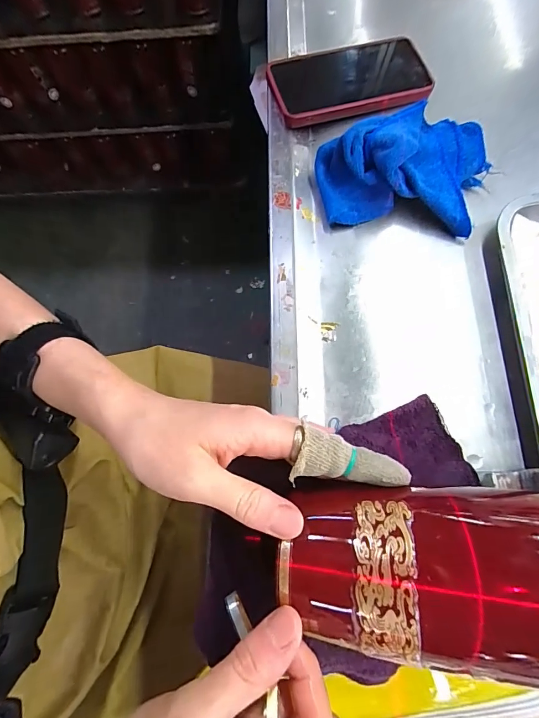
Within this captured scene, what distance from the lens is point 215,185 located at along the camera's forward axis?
113.0cm

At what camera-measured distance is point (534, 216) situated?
1.114 ft

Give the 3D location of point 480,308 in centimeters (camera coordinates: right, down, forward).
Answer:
(19.4, -4.6, 33.5)

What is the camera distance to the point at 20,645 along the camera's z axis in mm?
267

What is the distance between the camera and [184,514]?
1.313 ft

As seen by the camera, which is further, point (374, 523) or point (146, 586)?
point (146, 586)

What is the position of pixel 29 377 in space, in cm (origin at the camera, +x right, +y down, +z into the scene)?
(-15.9, 1.2, 24.2)

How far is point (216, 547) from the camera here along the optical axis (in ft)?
0.84

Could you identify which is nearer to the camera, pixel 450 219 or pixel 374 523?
pixel 374 523

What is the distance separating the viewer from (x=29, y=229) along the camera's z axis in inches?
49.54

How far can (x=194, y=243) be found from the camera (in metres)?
1.34

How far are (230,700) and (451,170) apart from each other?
419 millimetres

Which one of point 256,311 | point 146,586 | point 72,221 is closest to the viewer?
point 146,586

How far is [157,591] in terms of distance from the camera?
36.3 cm

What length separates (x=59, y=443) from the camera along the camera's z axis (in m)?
0.26

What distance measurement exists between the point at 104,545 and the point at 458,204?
1.472 ft

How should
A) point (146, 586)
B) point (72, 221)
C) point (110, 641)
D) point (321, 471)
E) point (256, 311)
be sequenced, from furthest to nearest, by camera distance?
point (72, 221), point (256, 311), point (146, 586), point (110, 641), point (321, 471)

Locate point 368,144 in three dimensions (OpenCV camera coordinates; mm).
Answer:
(88, -190, 323)

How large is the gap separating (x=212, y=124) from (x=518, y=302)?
0.89 meters

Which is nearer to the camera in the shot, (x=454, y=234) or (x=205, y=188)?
(x=454, y=234)

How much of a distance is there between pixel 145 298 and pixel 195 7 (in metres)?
0.69

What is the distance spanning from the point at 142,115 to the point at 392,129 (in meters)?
0.88

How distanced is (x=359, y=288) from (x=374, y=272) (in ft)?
0.07
